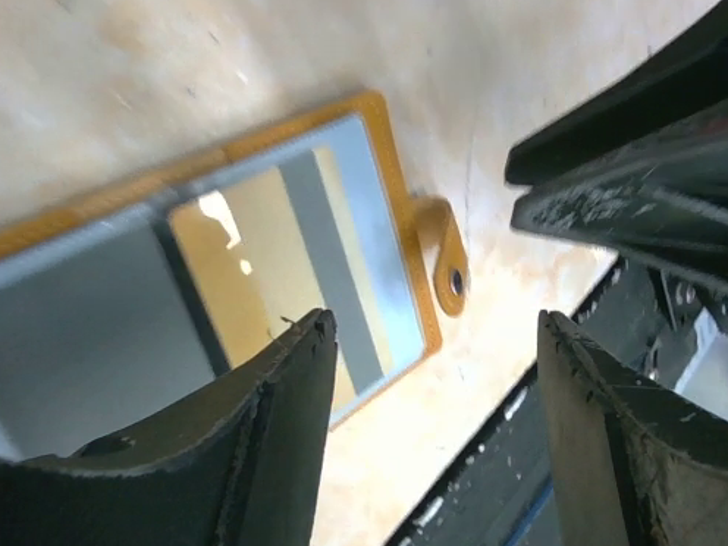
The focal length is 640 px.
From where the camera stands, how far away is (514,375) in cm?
29.5

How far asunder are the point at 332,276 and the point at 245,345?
36 mm

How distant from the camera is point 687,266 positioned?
16.9cm

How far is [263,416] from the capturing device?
9.2cm

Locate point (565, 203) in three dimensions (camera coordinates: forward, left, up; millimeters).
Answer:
(164, -54, 19)

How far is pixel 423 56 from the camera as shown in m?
0.223

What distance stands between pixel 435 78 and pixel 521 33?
0.173ft

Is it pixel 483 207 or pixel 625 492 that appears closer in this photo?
pixel 625 492

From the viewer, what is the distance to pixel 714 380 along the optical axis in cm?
43.5

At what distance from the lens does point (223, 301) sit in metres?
0.190

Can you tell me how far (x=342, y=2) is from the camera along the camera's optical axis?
0.199m

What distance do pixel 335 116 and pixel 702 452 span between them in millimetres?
161

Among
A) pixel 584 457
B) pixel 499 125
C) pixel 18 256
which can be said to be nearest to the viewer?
pixel 584 457

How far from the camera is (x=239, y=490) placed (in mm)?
82

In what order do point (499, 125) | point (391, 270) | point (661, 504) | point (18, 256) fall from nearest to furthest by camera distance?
point (661, 504) < point (18, 256) < point (391, 270) < point (499, 125)

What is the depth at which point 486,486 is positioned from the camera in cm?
29.5

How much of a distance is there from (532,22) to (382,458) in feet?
0.615

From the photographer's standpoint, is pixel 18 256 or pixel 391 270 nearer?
pixel 18 256

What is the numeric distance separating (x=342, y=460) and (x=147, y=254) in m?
0.109

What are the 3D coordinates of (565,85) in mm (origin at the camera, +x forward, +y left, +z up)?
(276, -92, 85)

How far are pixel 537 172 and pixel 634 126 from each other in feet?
0.100

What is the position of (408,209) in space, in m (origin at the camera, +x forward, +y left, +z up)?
(0.232, -0.017, 0.024)

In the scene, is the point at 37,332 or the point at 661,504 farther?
the point at 37,332
